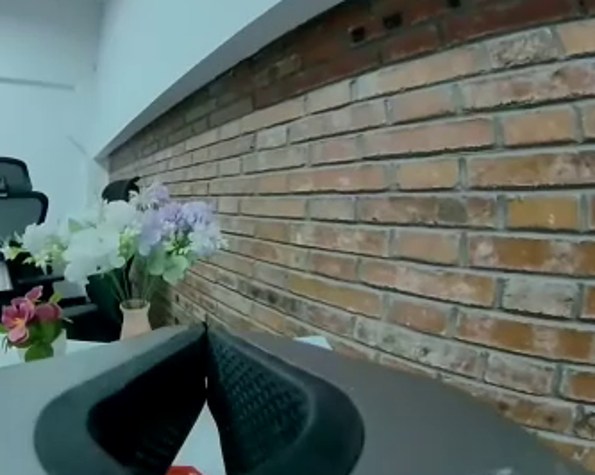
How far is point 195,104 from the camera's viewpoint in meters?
0.89

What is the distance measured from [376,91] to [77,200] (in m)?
2.47

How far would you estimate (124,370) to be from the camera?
6.6cm

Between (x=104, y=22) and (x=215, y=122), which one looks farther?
(x=104, y=22)

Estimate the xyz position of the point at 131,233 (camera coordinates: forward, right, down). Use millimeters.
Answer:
(265, -184, -1)

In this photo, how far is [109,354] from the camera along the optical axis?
0.239 feet

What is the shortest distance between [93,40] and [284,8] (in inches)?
105.24

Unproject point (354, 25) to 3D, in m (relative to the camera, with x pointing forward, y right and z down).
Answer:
(0.477, 0.146, -0.424)

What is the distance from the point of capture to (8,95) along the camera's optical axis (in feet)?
3.95

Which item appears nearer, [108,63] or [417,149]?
[417,149]

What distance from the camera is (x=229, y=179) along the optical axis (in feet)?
2.60

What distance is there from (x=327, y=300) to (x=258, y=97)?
0.55m

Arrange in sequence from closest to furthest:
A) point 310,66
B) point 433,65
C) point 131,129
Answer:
point 433,65, point 310,66, point 131,129

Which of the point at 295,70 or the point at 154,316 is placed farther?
the point at 154,316

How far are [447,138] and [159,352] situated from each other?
48.9 centimetres

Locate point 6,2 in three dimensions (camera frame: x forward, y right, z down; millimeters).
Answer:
(918, -2474, -2135)

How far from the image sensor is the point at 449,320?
44.9 cm

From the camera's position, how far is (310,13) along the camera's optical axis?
0.46 meters

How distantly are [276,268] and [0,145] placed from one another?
250.3cm

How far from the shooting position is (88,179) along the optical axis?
1852mm

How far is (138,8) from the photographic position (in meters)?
0.94

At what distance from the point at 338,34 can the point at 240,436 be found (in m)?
0.66

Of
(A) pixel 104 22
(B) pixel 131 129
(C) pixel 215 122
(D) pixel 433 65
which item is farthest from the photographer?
(A) pixel 104 22
